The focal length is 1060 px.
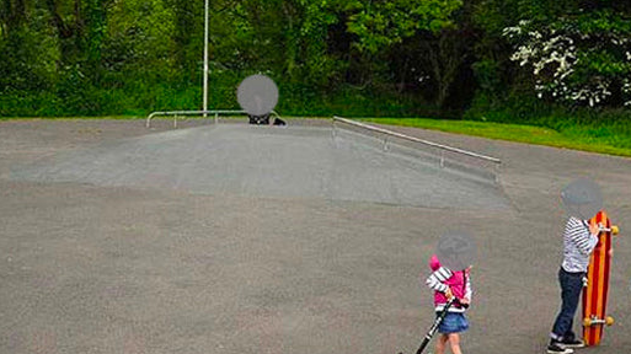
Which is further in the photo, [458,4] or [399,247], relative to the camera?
[458,4]

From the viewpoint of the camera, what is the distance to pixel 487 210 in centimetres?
1884

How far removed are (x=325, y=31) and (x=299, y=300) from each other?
107 feet

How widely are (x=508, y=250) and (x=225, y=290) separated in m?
4.88

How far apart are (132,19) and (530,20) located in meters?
16.2

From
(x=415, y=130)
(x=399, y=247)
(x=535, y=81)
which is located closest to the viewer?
(x=399, y=247)

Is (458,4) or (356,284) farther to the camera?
(458,4)

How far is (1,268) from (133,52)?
3165 cm

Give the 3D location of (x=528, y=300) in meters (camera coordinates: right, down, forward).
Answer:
(2.42, 1.41, 12.28)

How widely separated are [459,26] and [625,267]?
1208 inches

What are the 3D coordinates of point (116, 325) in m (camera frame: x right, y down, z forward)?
(-2.03, 1.51, 10.72)

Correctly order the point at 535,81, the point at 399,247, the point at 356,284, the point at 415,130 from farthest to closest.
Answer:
the point at 535,81
the point at 415,130
the point at 399,247
the point at 356,284

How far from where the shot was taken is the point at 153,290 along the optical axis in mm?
12195

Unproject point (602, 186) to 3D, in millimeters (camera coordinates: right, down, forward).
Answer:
(5982, 196, 22625)

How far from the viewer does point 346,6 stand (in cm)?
4164

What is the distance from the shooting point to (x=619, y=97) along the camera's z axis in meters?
38.7

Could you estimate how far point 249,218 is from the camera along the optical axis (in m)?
17.1

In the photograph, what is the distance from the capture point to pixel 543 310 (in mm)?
11820

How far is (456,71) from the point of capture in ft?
151

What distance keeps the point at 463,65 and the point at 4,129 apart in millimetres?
21819

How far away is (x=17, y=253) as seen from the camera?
13.9m

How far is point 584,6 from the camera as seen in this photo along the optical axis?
38.7m

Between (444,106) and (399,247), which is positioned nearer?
(399,247)
